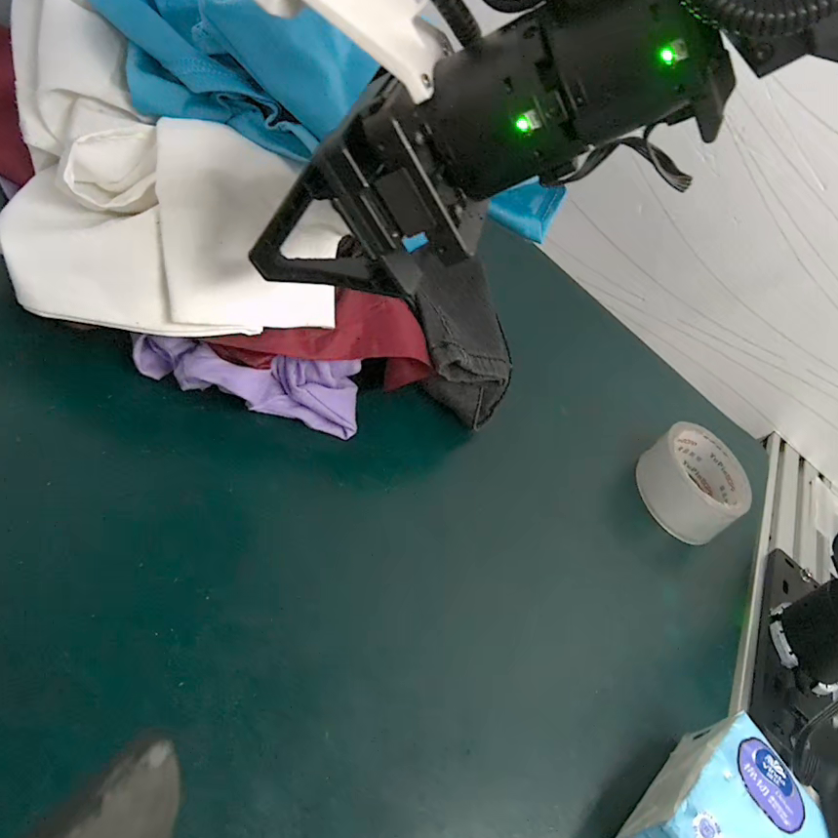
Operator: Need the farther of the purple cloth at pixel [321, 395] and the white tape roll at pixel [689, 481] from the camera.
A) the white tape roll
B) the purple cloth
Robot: A)
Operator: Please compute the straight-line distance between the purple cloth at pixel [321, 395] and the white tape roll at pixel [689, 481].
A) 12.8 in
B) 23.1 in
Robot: A)
